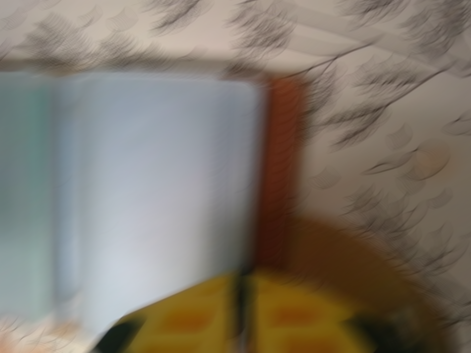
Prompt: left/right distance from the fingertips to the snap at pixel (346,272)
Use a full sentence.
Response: To be in line with the snap at pixel (346,272), the fingertips should slide 1.2 inches to the right.

